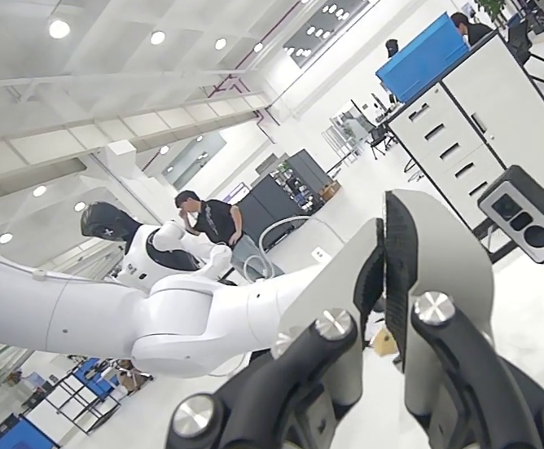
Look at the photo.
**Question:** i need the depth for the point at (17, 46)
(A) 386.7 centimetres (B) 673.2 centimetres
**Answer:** A

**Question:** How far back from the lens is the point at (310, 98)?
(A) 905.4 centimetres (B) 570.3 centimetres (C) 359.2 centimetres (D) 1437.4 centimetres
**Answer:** B

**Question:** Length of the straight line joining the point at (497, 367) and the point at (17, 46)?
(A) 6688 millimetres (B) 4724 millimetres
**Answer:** B

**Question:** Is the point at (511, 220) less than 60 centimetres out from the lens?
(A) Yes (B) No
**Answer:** A

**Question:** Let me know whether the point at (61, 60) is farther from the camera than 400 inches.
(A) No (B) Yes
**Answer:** A

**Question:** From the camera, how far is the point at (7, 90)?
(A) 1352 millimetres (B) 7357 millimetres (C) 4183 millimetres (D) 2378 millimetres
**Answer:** C

